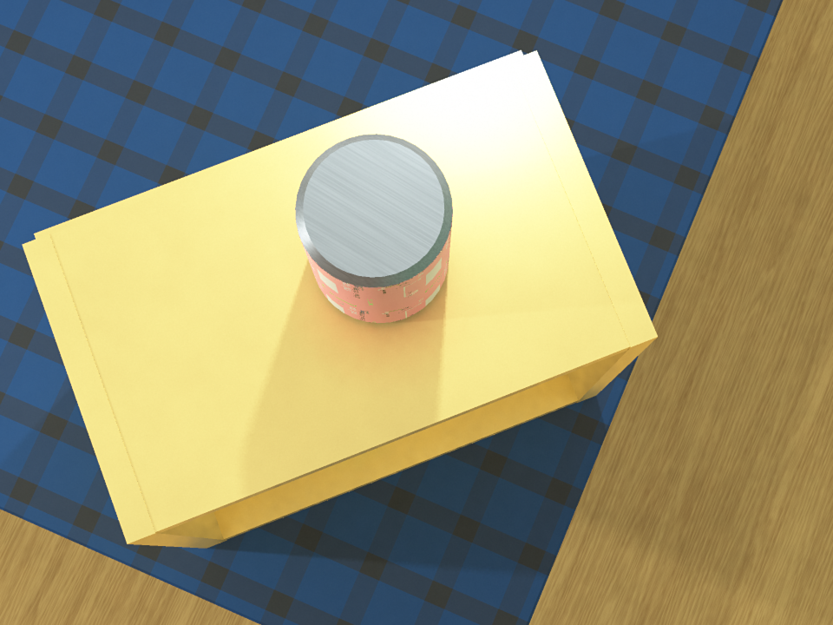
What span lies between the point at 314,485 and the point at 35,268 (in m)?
0.312

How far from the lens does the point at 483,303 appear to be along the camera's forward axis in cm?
77.2

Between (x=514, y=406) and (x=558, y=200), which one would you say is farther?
(x=514, y=406)

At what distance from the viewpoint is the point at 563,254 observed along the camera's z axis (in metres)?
0.776

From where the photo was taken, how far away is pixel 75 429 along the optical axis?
1039 mm

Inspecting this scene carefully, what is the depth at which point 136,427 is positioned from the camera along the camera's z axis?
76.1cm

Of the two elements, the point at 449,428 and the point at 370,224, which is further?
the point at 449,428

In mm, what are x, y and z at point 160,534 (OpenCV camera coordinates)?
(-137, 119, 771)

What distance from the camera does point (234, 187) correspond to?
2.569ft

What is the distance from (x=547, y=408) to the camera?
3.361ft

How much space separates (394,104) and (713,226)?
3.956 ft

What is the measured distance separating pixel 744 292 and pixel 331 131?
1222 mm

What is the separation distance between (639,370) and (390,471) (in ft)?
3.050

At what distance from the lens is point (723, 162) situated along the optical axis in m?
1.939

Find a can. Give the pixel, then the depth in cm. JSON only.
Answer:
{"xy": [376, 226], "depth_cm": 66.6}

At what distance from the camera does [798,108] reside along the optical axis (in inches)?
76.83

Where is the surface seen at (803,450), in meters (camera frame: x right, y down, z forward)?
(0.506, 0.180, 1.873)

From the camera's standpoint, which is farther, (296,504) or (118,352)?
(296,504)
